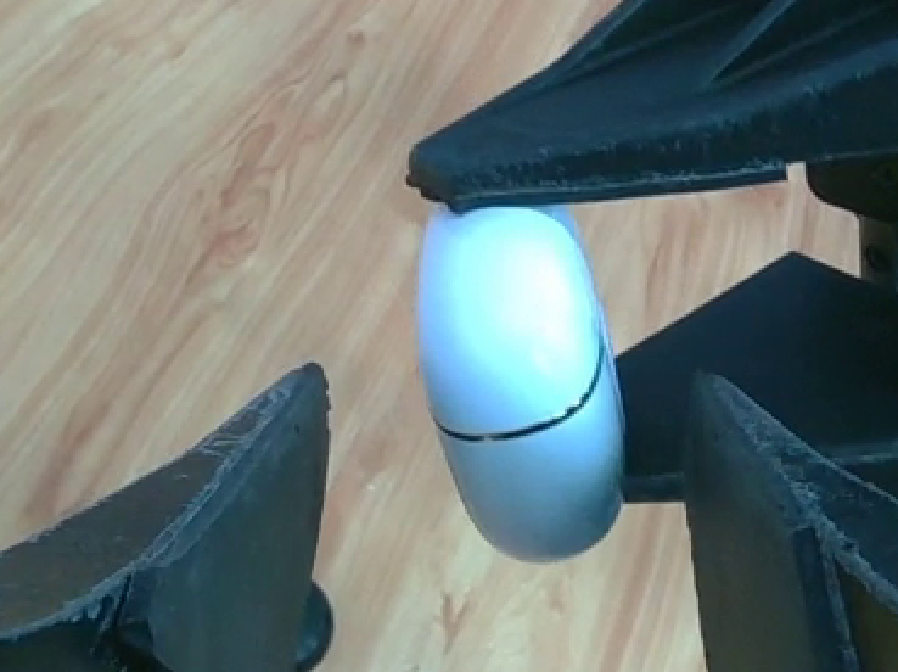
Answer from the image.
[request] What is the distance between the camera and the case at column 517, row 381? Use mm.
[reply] Somewhere near 120 mm.
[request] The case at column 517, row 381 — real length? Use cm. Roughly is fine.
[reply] Probably 4 cm.
